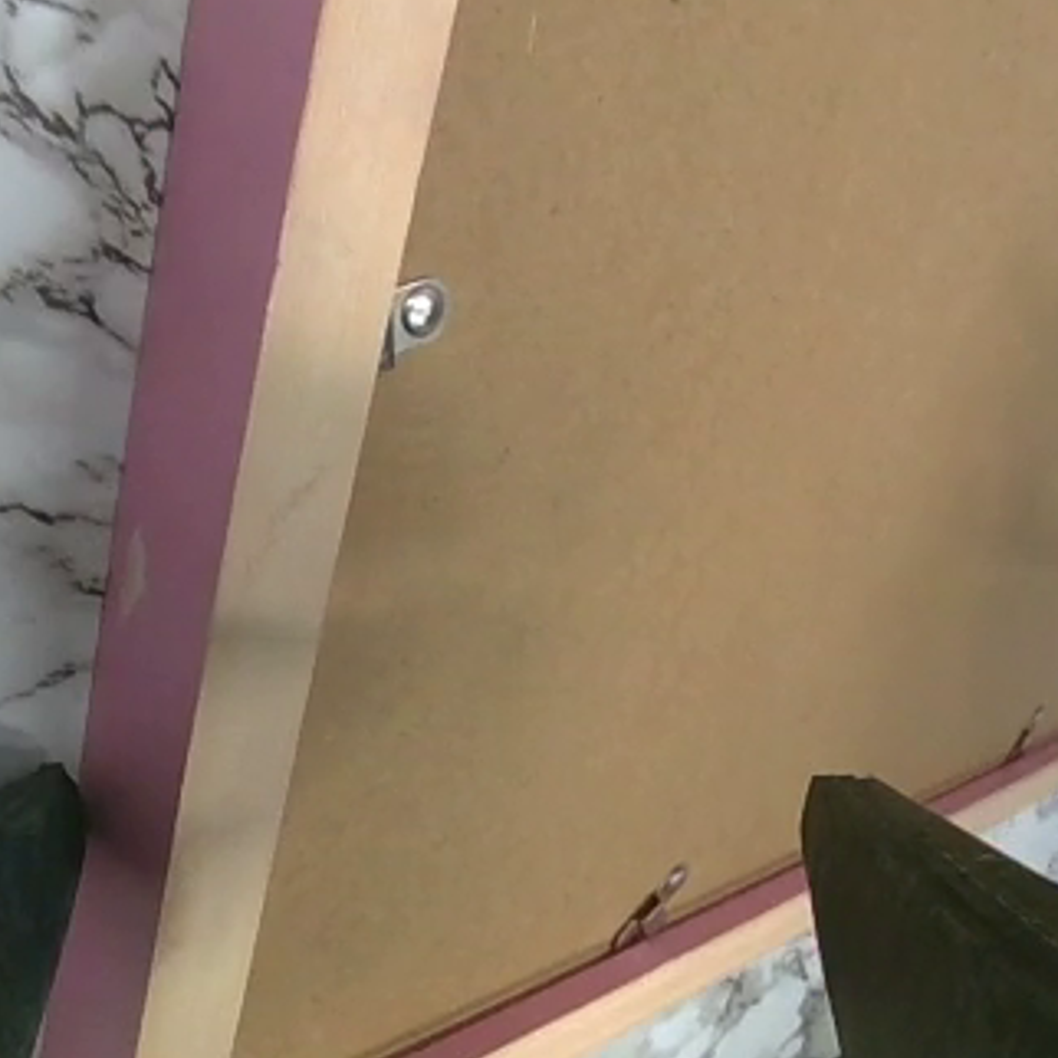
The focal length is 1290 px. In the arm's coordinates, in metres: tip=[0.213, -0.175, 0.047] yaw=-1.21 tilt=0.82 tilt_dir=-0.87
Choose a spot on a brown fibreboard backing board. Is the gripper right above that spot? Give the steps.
Brown fibreboard backing board: at (878, 221)
Going straight down, the gripper lands at: (325, 720)
Gap right in the picture ≈ 0.115 m
Gap up in the picture ≈ 0.037 m
Picture right, in the arm's axes = (cos(yaw), sin(yaw)) = (cos(-1.21), sin(-1.21)) = (0.353, -0.936)
Picture up, in the arm's axes = (-sin(yaw), cos(yaw)) = (0.936, 0.353)
Move = gap right · picture right + gap up · picture up = 0.115 · (0.353, -0.936) + 0.037 · (0.936, 0.353) = (0.075, -0.095) m
Target = tip + move = (0.213, -0.175) + (0.075, -0.095) = (0.288, -0.270) m
Length of the move = √(0.075² + (-0.095)²) = 0.121 m
Lined up (within 0.02 m)? 0.121 ≥ 0.02, so no
